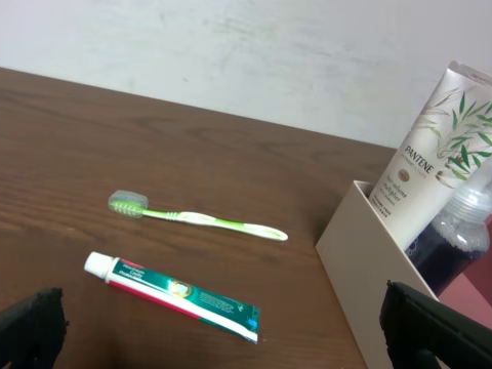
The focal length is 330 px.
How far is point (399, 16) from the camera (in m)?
0.519
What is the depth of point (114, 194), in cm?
34.1
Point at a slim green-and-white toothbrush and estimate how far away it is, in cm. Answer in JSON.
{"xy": [128, 203], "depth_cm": 33.3}
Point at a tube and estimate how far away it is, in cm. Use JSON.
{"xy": [477, 108], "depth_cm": 22.0}
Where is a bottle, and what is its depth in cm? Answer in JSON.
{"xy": [452, 244], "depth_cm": 25.5}
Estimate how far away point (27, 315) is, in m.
0.078
